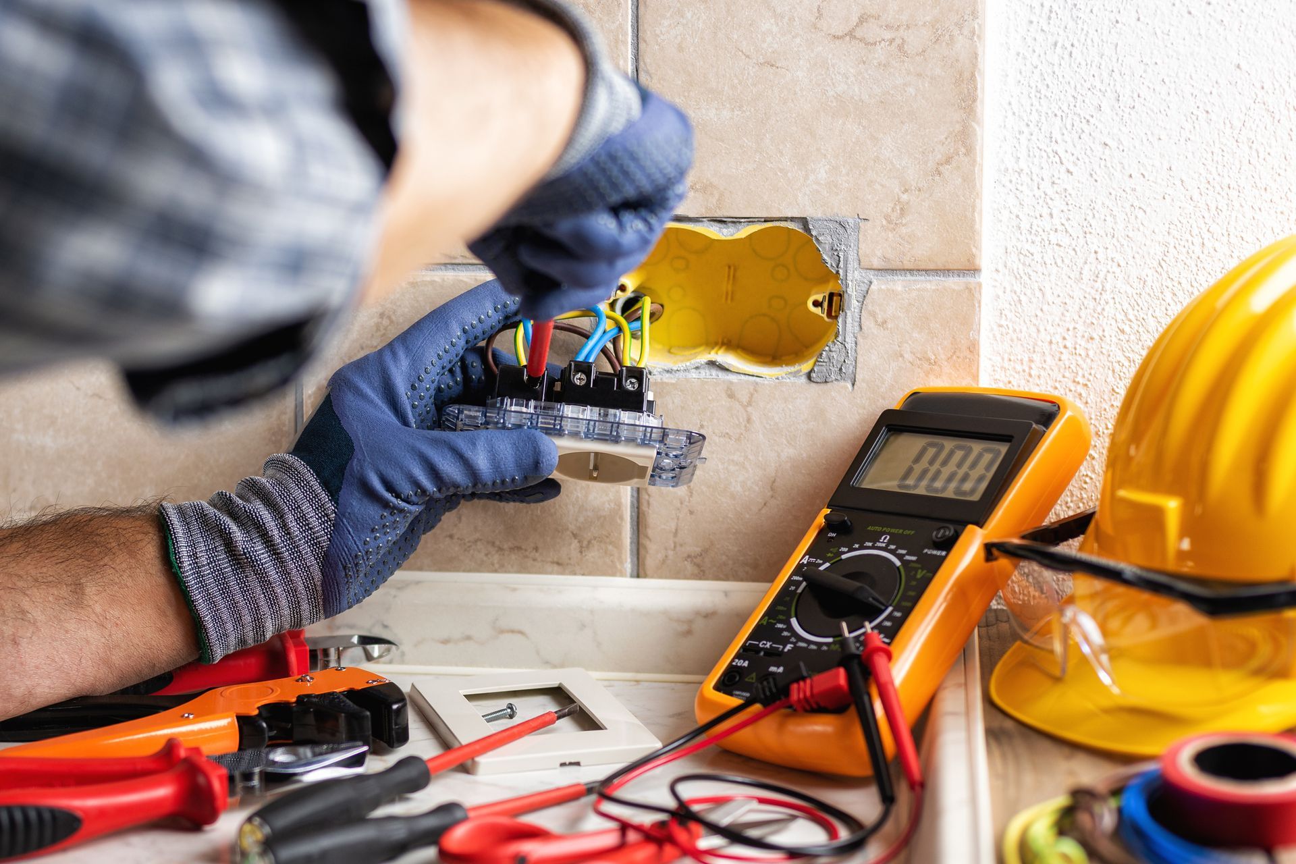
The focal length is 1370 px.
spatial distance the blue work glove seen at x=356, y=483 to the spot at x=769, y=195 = 21.8cm.
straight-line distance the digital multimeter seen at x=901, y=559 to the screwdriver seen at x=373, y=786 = 21.3cm.
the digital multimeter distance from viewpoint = 52.4cm.
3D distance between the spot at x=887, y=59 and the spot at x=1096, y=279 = 13.1cm.
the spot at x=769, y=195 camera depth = 60.6cm.
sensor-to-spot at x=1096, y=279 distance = 59.5cm.
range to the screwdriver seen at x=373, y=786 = 43.8cm.
